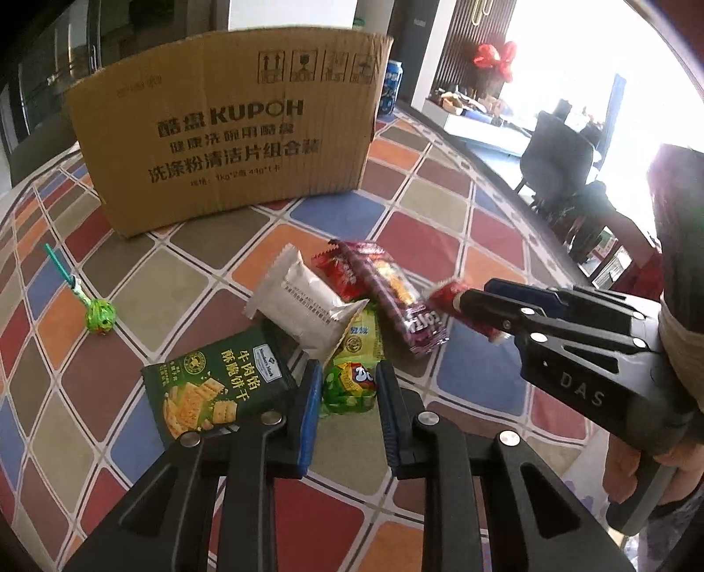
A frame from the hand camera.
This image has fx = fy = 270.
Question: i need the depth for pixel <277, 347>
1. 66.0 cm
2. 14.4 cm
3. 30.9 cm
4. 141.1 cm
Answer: 2

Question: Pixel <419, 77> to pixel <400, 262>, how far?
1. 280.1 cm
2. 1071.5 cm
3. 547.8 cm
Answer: 1

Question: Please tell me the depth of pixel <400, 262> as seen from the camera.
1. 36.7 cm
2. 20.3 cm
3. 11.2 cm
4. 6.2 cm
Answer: 2

